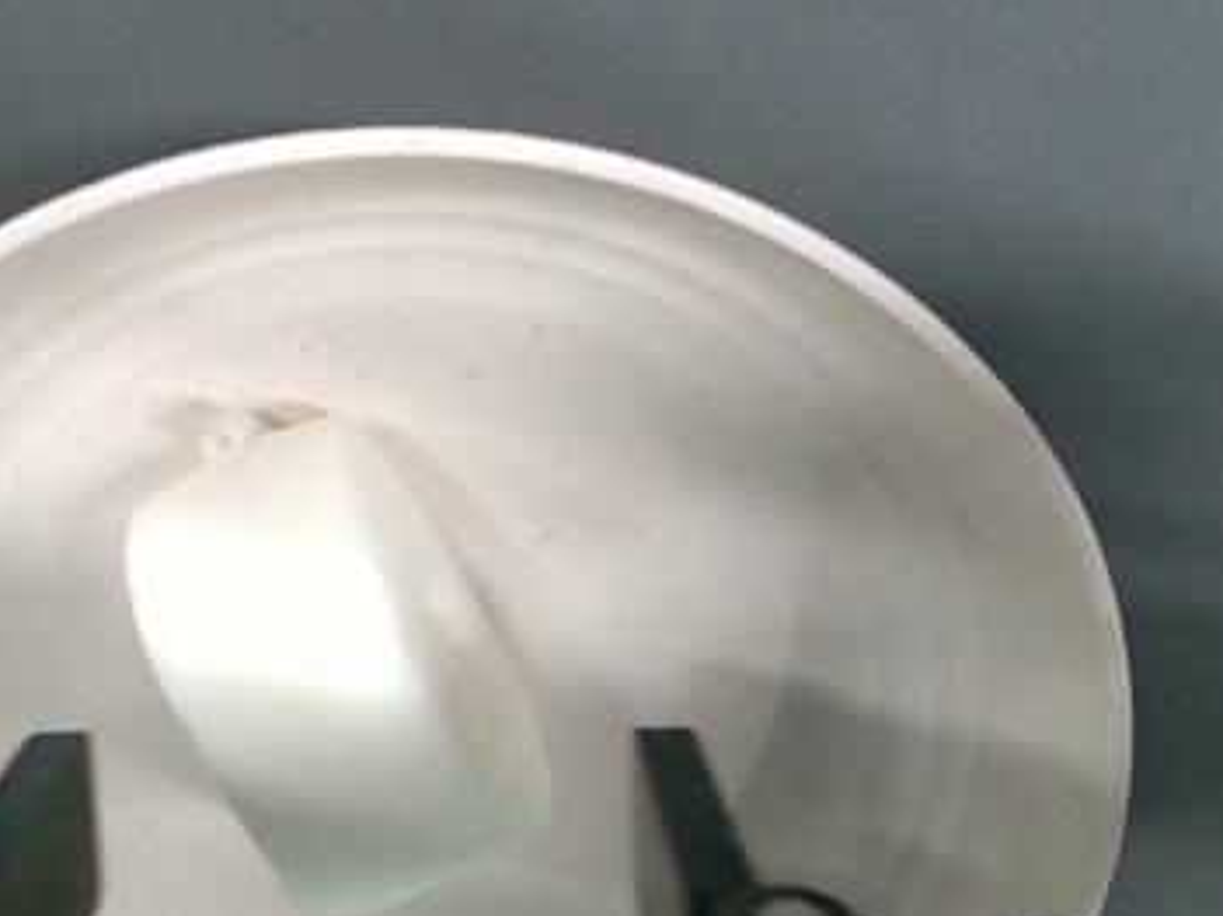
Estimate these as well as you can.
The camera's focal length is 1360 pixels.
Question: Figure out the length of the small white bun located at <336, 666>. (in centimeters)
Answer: About 6.2 centimeters.

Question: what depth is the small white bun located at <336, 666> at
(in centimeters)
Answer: Around 16.5 centimeters.

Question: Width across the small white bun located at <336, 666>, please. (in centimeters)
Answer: Maybe 4.1 centimeters.

